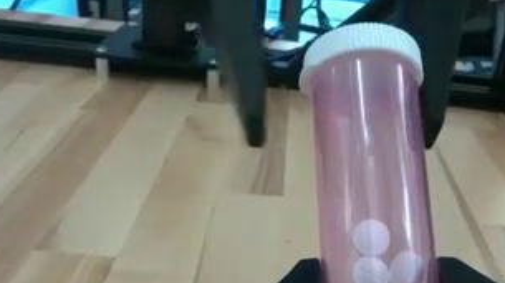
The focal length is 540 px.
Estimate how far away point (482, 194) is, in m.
0.406
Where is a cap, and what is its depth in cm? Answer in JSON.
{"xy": [356, 37], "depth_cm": 10.8}
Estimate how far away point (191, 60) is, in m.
0.527
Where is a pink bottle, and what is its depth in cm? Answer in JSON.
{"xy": [363, 73], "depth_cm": 10.7}
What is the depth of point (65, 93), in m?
0.471
